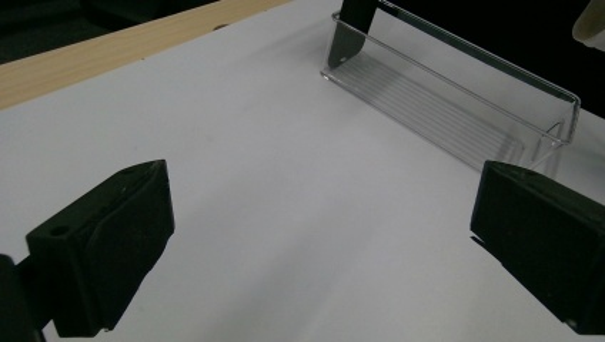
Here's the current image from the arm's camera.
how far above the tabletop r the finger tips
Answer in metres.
About 0.140 metres.
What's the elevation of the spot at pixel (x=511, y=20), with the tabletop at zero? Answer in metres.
About 0.048 metres.
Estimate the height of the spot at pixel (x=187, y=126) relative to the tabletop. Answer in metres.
About 0.000 metres.
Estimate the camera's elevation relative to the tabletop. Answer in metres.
About 0.226 metres.
